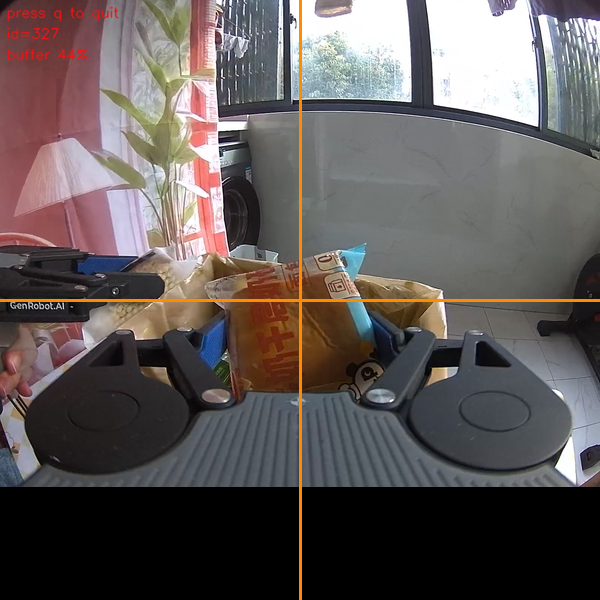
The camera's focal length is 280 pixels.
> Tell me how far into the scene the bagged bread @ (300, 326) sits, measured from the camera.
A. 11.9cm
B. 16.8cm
A.
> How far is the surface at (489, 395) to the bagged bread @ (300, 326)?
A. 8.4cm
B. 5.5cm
A.
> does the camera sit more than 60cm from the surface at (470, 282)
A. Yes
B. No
A.
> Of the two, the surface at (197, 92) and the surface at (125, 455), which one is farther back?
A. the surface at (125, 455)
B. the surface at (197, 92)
B.
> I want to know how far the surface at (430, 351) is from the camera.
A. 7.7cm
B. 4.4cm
A.
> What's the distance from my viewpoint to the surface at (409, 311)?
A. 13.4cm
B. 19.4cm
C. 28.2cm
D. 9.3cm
C.
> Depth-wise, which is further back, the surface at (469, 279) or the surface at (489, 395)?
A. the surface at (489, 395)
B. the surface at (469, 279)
B.
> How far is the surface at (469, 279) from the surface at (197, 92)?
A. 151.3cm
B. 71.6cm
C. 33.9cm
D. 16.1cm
A.
